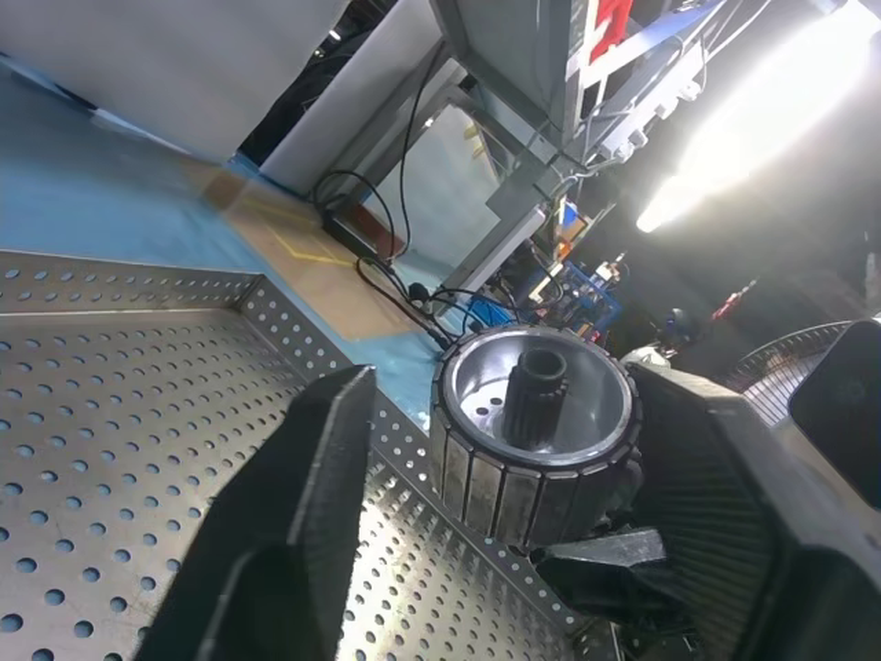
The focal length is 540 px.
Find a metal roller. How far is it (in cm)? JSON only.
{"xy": [537, 413], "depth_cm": 9.5}
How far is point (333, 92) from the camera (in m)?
0.889
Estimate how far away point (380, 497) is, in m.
0.376
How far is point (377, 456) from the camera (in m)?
0.421
